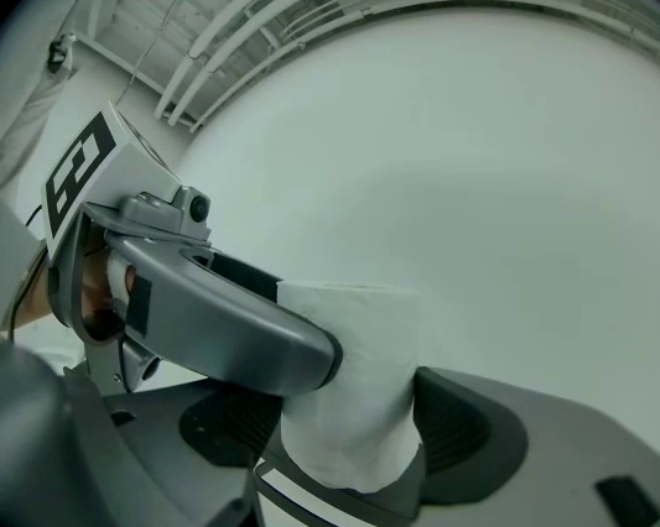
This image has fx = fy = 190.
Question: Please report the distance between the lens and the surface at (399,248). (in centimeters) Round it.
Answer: About 24 centimeters

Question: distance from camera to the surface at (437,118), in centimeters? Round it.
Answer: About 26 centimeters

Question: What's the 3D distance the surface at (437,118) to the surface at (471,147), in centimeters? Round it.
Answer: About 10 centimeters

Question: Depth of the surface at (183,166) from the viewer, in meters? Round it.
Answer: About 1.18 meters

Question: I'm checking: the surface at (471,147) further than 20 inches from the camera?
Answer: No

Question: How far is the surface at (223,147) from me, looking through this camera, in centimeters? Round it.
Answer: About 76 centimeters

